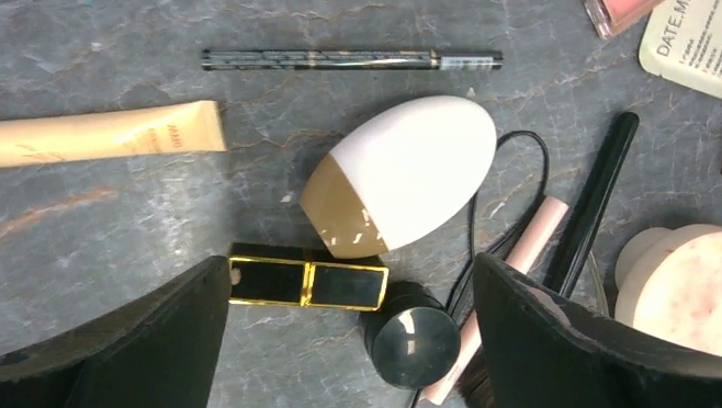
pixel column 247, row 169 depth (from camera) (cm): 23
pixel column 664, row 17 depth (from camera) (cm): 25
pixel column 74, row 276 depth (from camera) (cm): 22
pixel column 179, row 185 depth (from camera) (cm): 22
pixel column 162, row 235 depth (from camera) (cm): 23
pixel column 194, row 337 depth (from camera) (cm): 12
